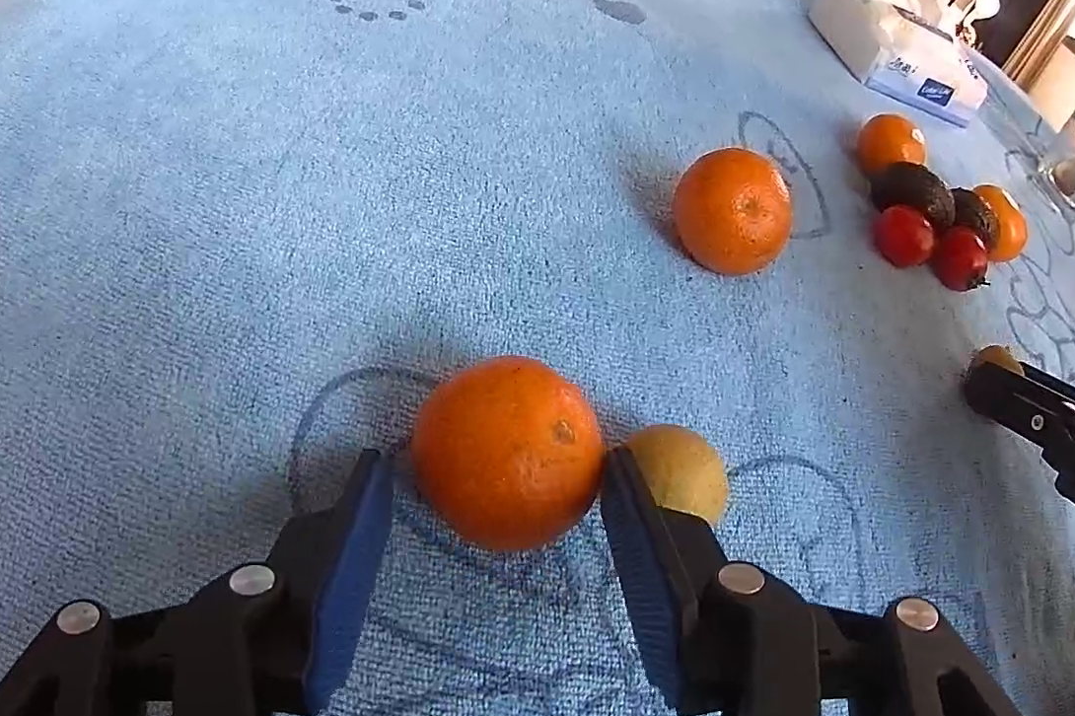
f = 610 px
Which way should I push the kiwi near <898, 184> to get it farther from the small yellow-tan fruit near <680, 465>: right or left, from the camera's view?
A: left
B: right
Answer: B
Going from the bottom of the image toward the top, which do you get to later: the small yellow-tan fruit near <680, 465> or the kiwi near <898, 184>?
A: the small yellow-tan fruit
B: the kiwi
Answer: B
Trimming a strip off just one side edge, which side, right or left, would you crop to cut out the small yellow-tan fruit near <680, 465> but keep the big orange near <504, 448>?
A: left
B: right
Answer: B
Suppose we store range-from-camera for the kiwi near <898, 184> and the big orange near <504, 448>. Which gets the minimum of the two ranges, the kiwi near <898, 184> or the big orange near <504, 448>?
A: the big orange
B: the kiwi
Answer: A
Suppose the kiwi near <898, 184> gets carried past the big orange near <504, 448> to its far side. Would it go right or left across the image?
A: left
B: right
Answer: A
